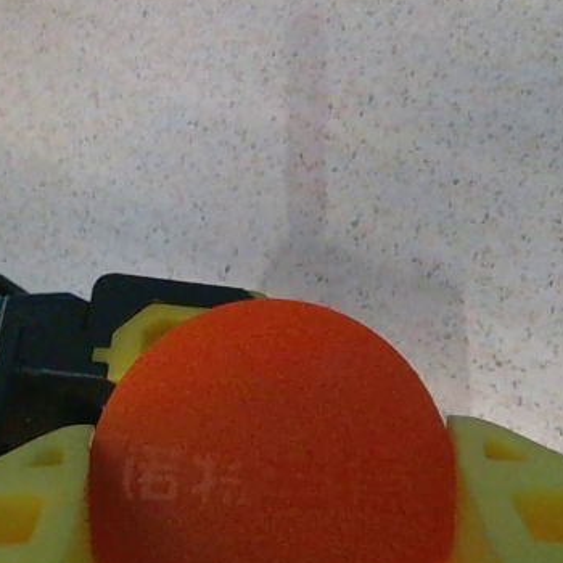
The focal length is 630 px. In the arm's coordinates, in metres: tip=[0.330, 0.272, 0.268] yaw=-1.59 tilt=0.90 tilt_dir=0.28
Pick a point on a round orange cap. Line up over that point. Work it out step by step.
Round orange cap: pixel (272, 457)
Spot straight below the gripper: (275, 463)
Gap right in the picture ≈ 0.008 m
Gap up in the picture ≈ 0.000 m
Picture right, in the arm's axes = (cos(yaw), sin(yaw)) = (cos(-1.59), sin(-1.59)) = (-0.019, -1.000)
Picture up, in the arm's axes = (-sin(yaw), cos(yaw)) = (1.000, -0.019)
Move = gap right × picture right + gap up × picture up = 0.008 × (-0.019, -1.000) + 0.000 × (1.000, -0.019) = (0.000, -0.008) m
Goal = tip + move = (0.330, 0.272) + (0.000, -0.008) = (0.330, 0.264) m
Length of the move = √(0.000² + (-0.008)²) = 0.008 m
Lined up already (within 0.02 m)? 0.008 < 0.02, so yes
